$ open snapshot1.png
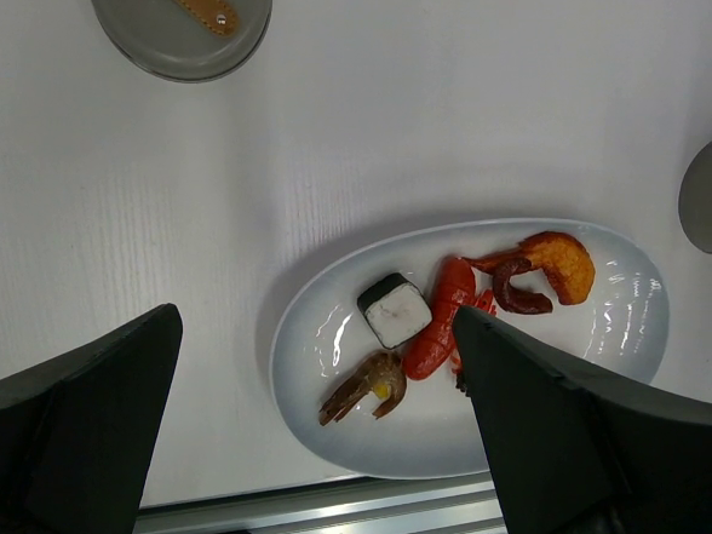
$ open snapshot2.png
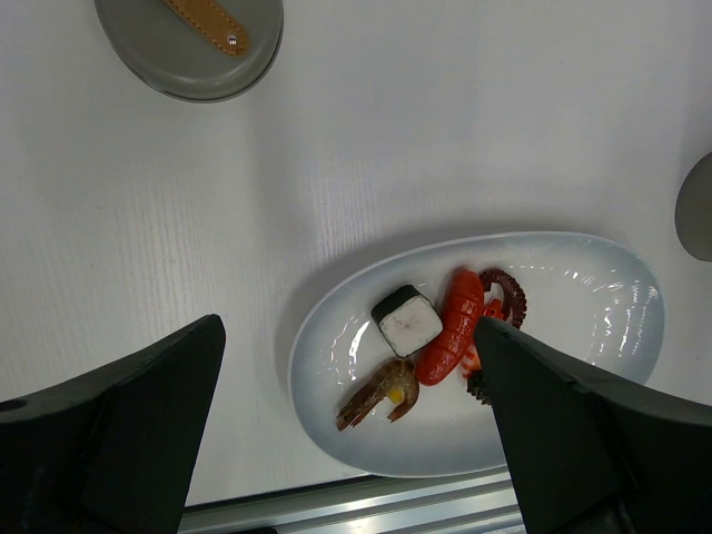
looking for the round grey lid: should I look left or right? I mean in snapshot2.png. right
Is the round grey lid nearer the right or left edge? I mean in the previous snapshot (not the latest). left
